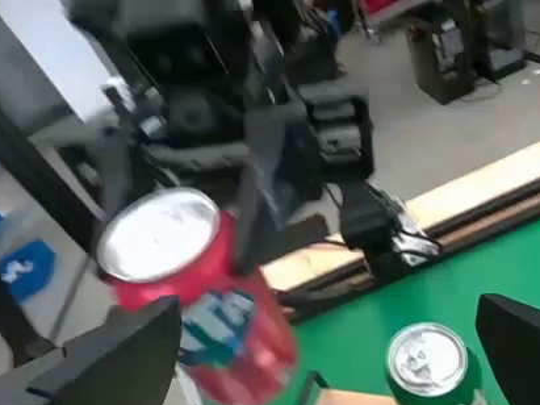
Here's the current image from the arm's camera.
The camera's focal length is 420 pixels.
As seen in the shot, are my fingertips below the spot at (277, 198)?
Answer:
Yes
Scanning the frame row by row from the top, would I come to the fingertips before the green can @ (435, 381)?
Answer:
Yes
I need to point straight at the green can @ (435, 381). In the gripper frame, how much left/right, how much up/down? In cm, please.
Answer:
Right: 8.5 cm / down: 12.7 cm
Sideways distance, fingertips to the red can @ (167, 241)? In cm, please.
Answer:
Left: 6.3 cm
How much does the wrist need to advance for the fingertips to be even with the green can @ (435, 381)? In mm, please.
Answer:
Approx. 127 mm
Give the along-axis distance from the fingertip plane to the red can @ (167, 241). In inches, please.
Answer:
Approx. 3.1 in
